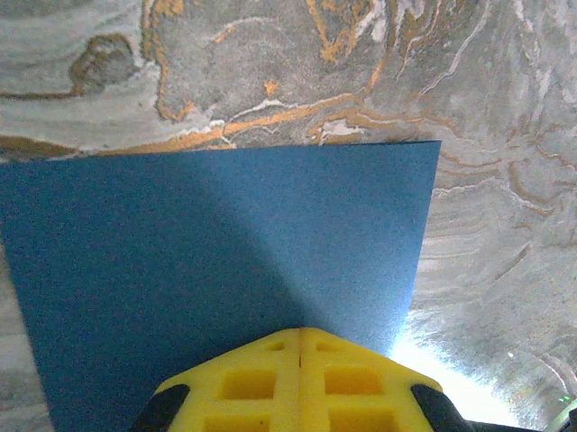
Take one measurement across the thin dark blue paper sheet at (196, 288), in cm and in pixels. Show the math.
Actual span ≈ 9.7 cm
Endpoints: (19, 299), (414, 276)
Apparent span = sqrt((414 - 19)^2 + (299 - 276)^2) = 396 px
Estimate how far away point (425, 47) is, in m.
0.083
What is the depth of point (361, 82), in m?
0.076
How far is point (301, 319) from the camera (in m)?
0.091
